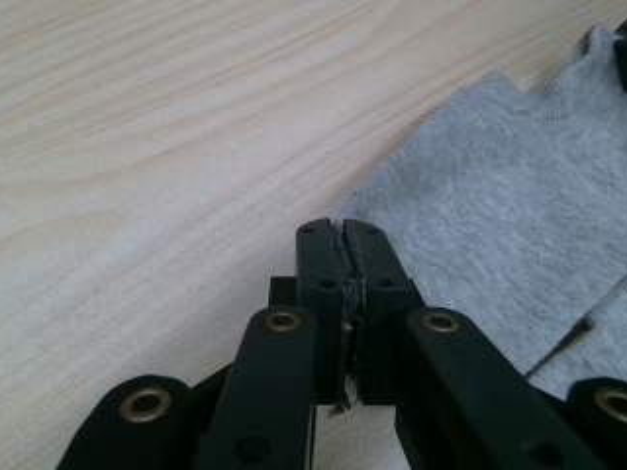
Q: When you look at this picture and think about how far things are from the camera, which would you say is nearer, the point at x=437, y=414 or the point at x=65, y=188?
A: the point at x=437, y=414
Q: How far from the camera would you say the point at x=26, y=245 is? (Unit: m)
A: 0.113 m
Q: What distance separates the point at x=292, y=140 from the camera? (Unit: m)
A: 0.142 m
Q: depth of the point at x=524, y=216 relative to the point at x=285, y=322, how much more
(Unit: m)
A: 0.057 m
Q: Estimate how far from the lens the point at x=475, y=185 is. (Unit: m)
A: 0.135 m
